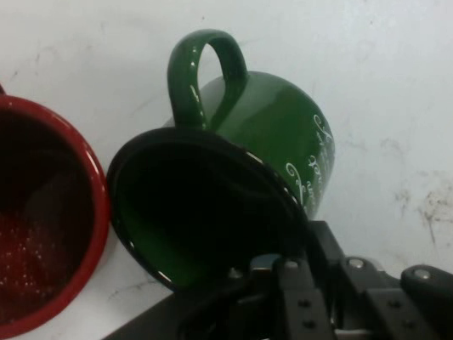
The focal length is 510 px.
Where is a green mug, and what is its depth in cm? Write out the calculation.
Position in the image: (214, 189)
Edges: (164, 283), (277, 77)
Span in the image = √((277 − 164)² + (283 − 77)²) = 235 px
Real span ≈ 9.8 cm
Depth = focal length × real span ÷ span in the image = 510 × 9.8 ÷ 235 = 21.3 cm
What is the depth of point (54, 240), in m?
0.282
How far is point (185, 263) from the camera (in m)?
0.216
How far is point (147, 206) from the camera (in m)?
0.213
